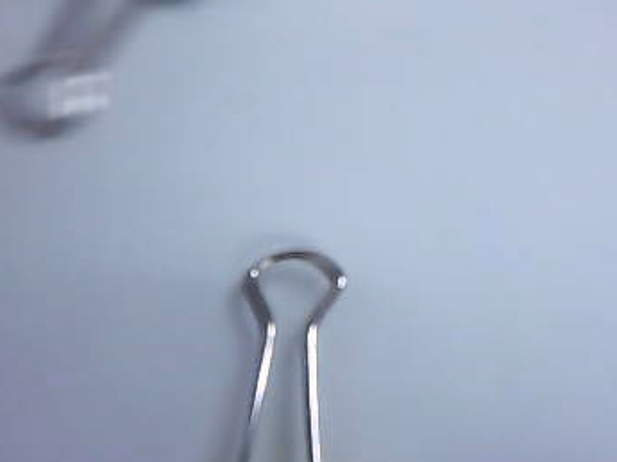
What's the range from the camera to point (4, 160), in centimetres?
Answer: 13.1 cm.
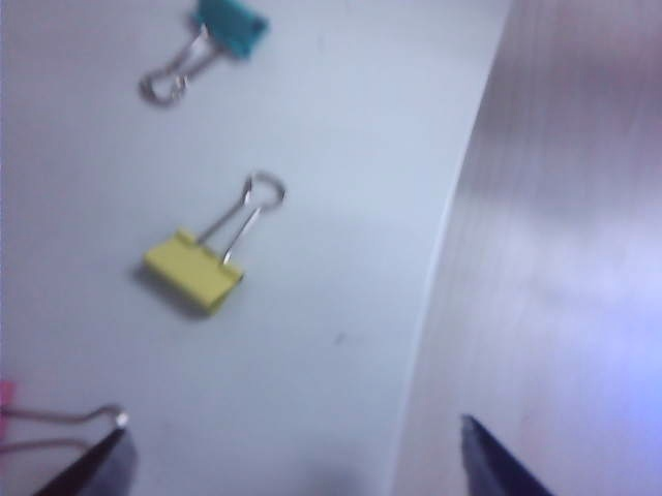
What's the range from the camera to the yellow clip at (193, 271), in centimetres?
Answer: 13.9 cm.
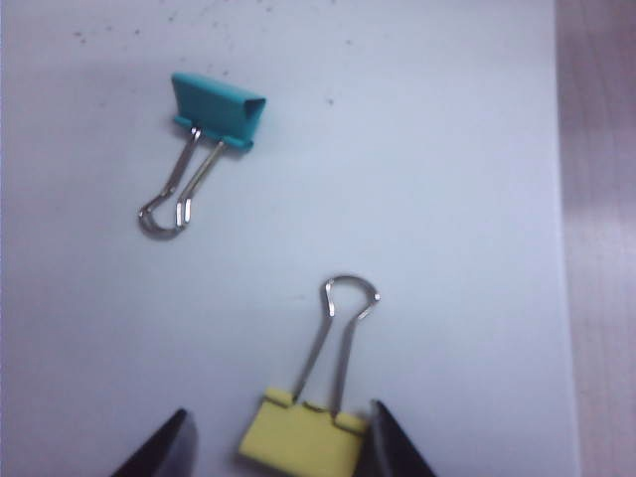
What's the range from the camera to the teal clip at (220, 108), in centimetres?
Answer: 12.3 cm.
